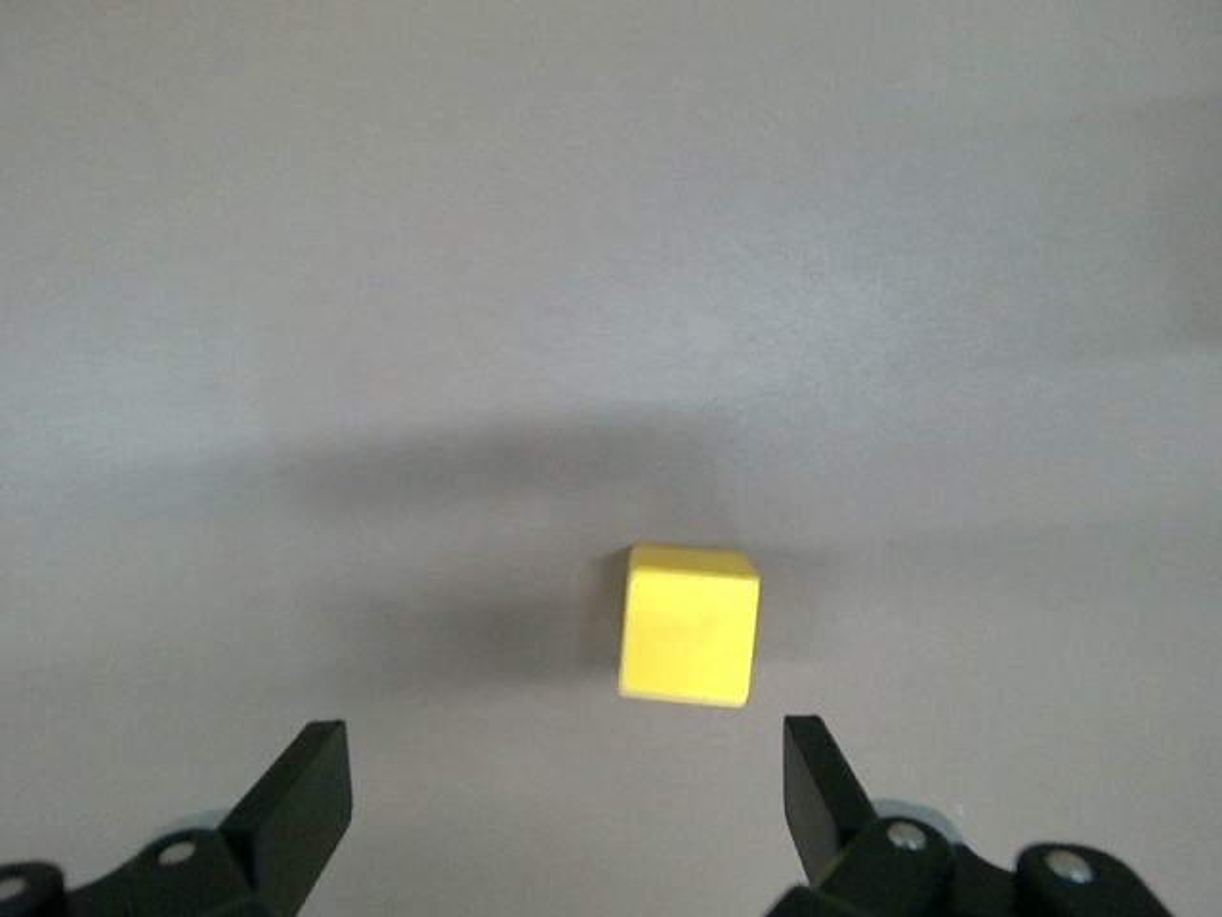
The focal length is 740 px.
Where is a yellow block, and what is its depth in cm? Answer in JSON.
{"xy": [690, 625], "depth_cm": 27.5}
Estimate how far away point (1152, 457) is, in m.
0.32
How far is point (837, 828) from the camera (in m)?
0.11
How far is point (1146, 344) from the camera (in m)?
0.31
